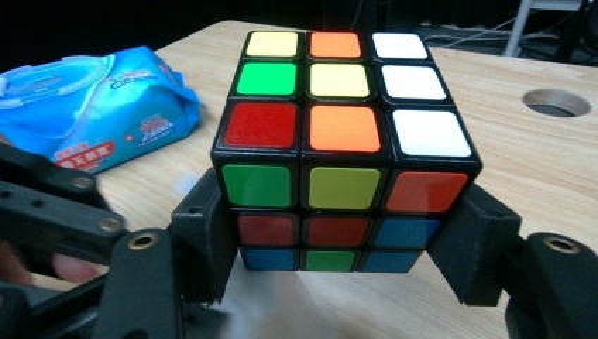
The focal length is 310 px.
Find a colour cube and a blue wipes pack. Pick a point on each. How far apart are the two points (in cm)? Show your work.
Colour cube: at (347, 163), depth: about 6.1 cm
Blue wipes pack: at (93, 109), depth: about 25.8 cm
Difference in the image plane: about 19.0 cm
Depth difference = 25.8 - 6.1 = 19.7 cm
Straight-line distance = sqrt(difference in the image plane^2 + depth difference^2) = sqrt(19.0^2 + 19.7^2) = 27.4 cm
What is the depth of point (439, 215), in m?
0.07
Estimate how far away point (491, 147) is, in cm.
24.6
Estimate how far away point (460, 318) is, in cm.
15.6
